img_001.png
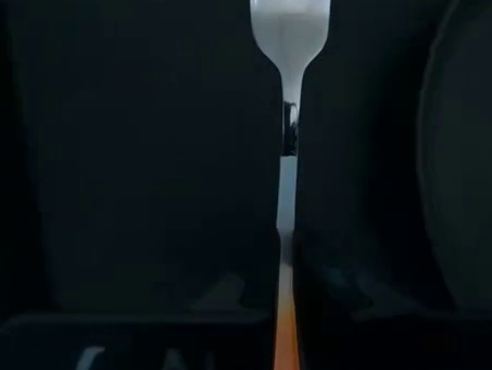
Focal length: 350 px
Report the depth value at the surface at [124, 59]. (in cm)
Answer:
18.5 centimeters
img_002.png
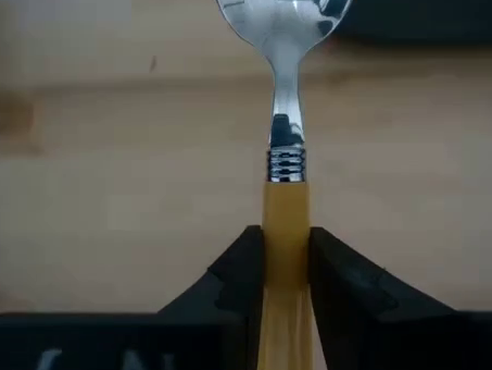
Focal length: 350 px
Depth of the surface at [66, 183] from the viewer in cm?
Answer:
22.2 centimeters
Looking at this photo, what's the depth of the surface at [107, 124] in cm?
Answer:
22.6 centimeters
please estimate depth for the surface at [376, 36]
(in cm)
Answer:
21.7 centimeters
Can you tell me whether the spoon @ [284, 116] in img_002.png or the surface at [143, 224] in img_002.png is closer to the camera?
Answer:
the spoon @ [284, 116] in img_002.png
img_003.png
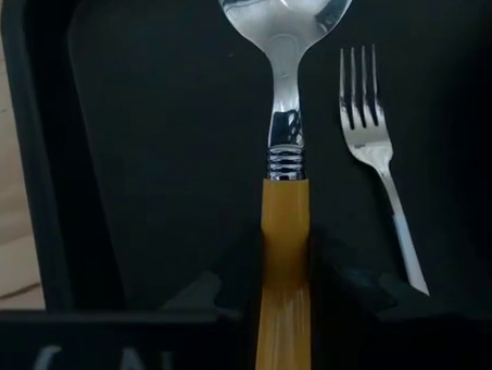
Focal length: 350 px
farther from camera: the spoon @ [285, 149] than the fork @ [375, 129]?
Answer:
no
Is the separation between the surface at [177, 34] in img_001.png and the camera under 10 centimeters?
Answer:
no
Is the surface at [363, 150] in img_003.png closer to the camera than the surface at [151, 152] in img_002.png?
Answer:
yes
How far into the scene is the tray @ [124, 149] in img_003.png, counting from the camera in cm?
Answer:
18.0 centimeters
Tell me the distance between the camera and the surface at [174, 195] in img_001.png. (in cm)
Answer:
17.9 centimeters
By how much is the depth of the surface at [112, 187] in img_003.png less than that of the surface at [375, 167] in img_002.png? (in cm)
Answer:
3.3 centimeters
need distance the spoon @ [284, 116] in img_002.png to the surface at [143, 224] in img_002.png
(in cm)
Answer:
13.6 centimeters
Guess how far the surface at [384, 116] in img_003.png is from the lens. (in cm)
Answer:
18.5 centimeters
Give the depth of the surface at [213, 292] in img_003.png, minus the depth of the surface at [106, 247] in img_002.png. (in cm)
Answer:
-14.8 centimeters
